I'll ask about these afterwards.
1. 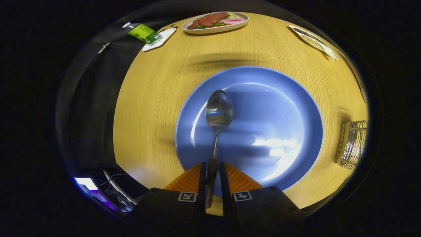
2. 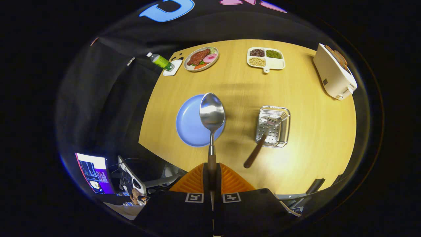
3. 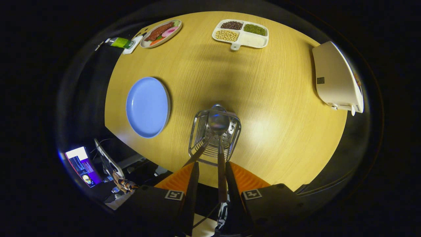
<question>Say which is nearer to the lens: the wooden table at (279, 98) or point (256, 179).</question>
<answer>point (256, 179)</answer>
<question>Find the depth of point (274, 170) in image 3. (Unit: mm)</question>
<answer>roughly 258 millimeters</answer>
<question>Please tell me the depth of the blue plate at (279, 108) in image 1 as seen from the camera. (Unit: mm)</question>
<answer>roughly 133 millimeters</answer>
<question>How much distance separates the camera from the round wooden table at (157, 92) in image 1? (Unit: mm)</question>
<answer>roughly 210 millimeters</answer>
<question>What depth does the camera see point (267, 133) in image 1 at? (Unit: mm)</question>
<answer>roughly 138 millimeters</answer>
